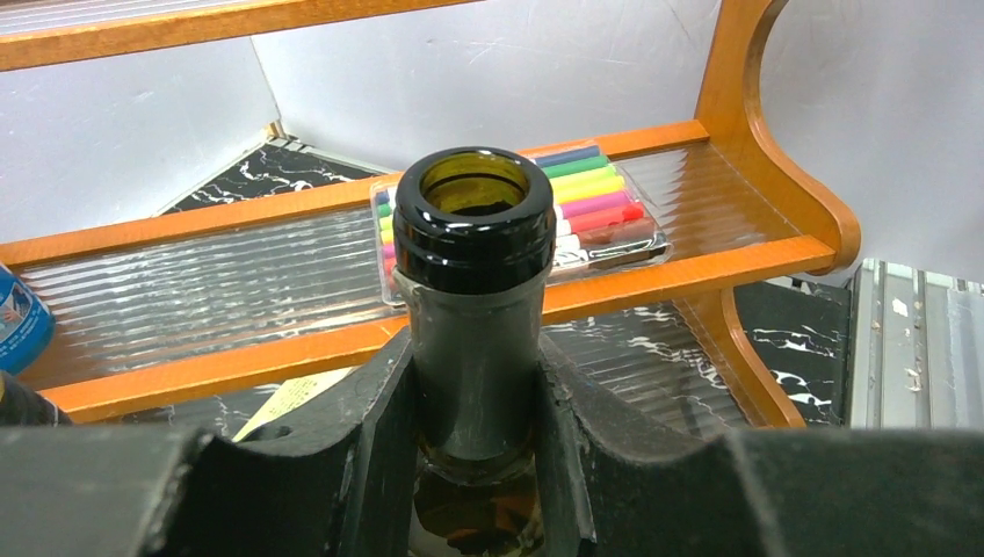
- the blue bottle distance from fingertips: 242 millimetres
